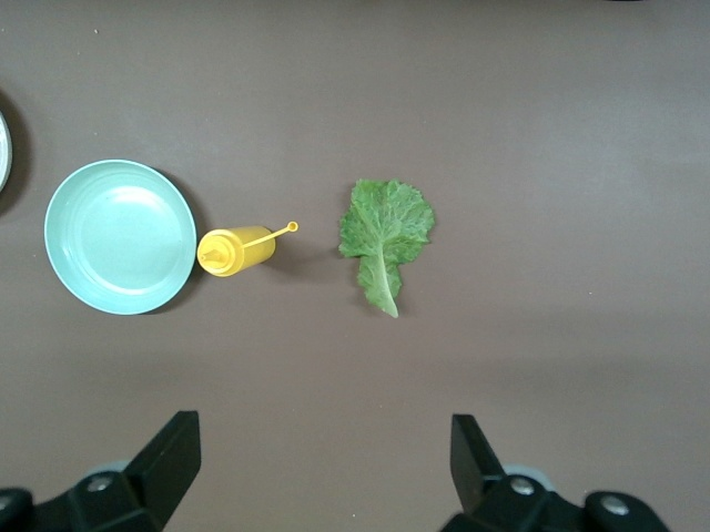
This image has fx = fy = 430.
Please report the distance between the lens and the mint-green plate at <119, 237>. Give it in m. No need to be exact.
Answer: It's roughly 0.56m from the lens.
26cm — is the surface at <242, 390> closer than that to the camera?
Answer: Nope.
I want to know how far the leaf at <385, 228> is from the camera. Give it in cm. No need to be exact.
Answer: Maybe 53cm.
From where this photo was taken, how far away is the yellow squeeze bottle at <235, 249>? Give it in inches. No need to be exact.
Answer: The yellow squeeze bottle at <235, 249> sits about 16in away.
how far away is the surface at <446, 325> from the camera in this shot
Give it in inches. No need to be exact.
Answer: About 22in from the camera.
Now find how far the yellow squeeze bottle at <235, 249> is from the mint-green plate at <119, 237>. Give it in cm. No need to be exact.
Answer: Close to 25cm.
